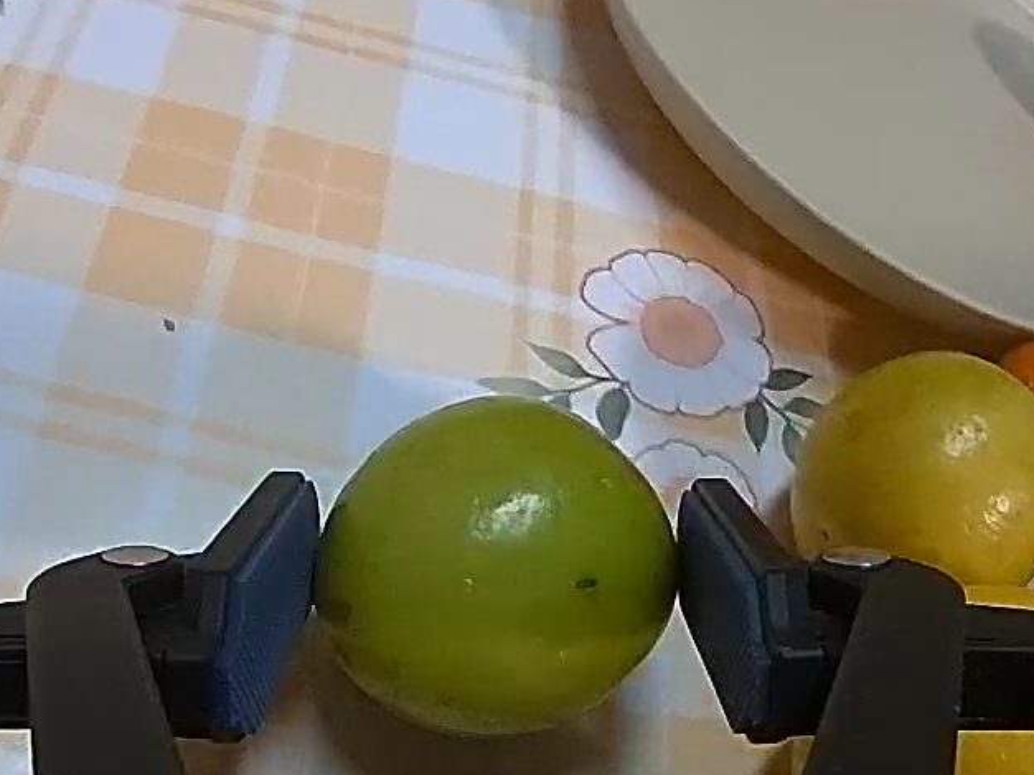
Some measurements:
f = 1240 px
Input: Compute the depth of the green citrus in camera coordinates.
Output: 5.3 in
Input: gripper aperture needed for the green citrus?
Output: 1.7 in
